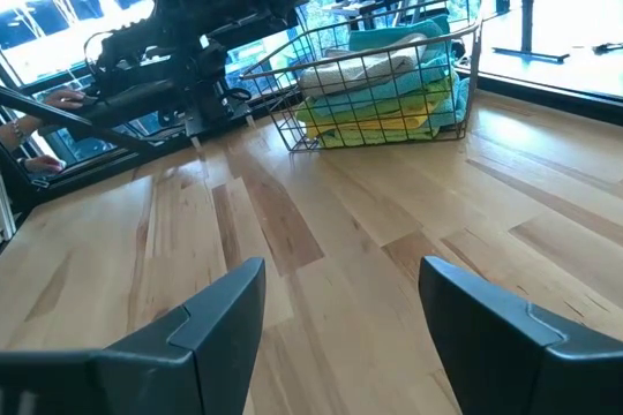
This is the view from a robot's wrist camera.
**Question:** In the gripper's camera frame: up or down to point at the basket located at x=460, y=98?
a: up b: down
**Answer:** a: up

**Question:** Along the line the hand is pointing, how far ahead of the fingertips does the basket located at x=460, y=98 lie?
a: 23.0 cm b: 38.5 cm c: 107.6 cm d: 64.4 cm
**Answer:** b: 38.5 cm

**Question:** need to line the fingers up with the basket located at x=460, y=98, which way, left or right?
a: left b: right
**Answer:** b: right

